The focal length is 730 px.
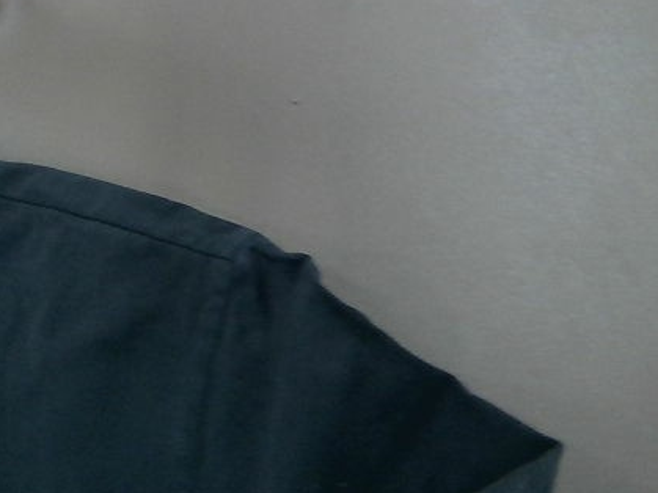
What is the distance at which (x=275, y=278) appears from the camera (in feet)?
0.905

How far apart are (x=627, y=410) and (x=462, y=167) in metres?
0.105

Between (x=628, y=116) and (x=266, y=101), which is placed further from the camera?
(x=266, y=101)

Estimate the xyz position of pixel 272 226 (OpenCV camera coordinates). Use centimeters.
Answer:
(-2.3, -0.8, 29.1)

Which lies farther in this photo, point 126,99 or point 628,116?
point 126,99

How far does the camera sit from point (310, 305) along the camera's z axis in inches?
10.58

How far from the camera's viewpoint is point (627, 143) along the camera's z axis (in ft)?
0.919

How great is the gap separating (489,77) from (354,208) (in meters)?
0.080

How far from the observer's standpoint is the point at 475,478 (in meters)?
0.244

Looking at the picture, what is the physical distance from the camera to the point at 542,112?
29.1cm

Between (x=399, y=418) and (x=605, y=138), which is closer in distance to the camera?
(x=399, y=418)

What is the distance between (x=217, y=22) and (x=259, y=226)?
0.108 m

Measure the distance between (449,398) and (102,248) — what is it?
0.148 m

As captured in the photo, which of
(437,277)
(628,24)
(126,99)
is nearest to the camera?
(437,277)

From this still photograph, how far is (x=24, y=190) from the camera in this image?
30.5cm

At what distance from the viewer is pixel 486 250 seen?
0.895 feet

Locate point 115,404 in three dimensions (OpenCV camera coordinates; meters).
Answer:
(-0.079, 0.058, 0.270)

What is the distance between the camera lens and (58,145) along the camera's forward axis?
12.67 inches

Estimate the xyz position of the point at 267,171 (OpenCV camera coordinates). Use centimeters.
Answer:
(-2.6, -3.1, 30.1)

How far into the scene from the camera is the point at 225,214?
0.296 m

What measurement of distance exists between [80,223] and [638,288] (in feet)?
0.708

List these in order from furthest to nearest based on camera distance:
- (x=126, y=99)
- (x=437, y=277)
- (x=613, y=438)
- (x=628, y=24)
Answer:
(x=126, y=99) > (x=628, y=24) > (x=437, y=277) > (x=613, y=438)
